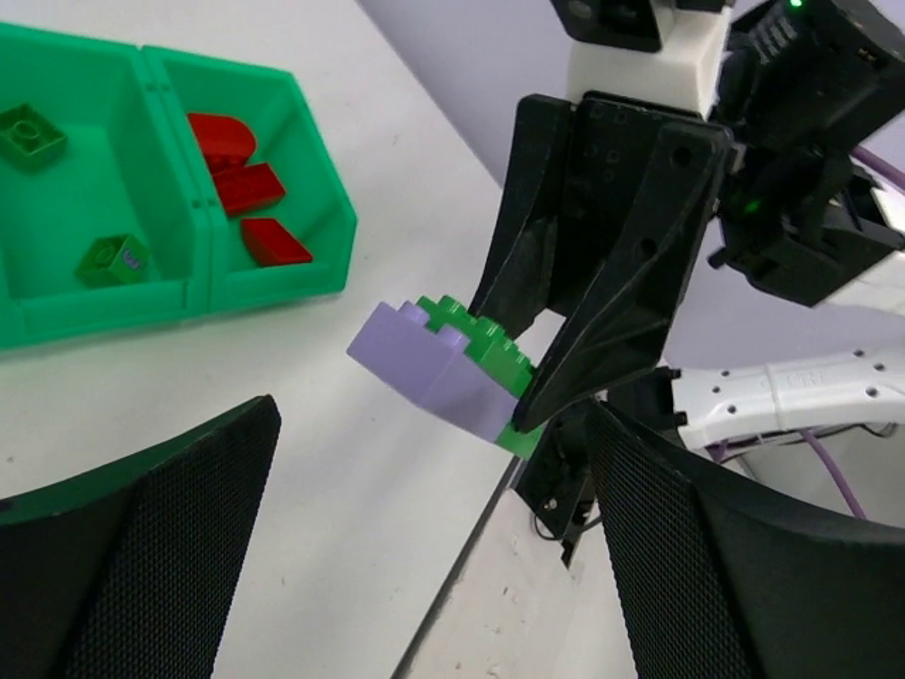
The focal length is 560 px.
Q: To make the green lego at x=115, y=260 bump the smooth lavender brick at x=422, y=364 by a sideways shove, should the shove go rightward or leftward, as the camera sees it?
A: rightward
Q: In an unmirrored copy of the camera image, which side of the green lego at x=115, y=260 would the smooth lavender brick at x=422, y=364 appear on: left or right?
A: right
Q: If detections are sorted by top-left-origin y in ascending order, which comes first, the smooth lavender brick at x=422, y=364 or the green lego at x=115, y=260?
A: the green lego
Q: In top-left-origin pixel coordinates, is the y of the green lego at x=115, y=260 minus the y of the smooth lavender brick at x=422, y=364 negative or positive?
A: negative
